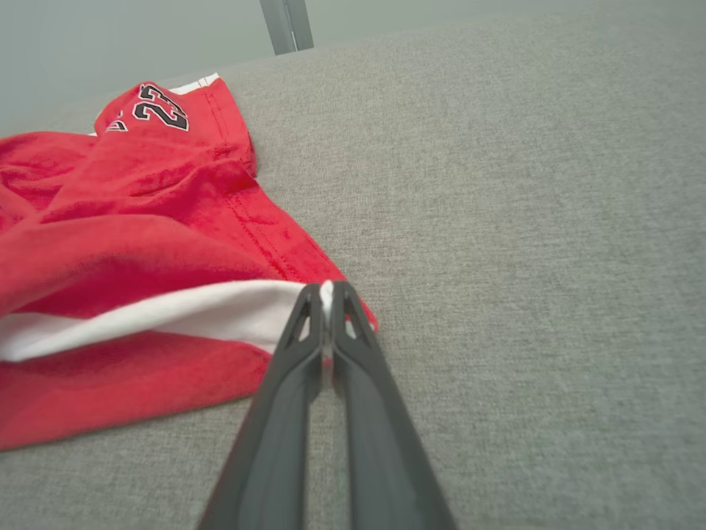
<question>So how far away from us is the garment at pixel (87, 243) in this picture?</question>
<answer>Approx. 12.0 cm</answer>
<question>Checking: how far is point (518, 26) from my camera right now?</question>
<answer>Approx. 29.5 cm</answer>
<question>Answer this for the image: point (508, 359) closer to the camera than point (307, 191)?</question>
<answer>Yes</answer>
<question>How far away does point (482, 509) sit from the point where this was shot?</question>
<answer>Approx. 10.4 cm</answer>
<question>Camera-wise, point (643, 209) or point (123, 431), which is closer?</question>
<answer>Point (123, 431)</answer>
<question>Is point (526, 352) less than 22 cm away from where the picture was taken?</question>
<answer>Yes</answer>
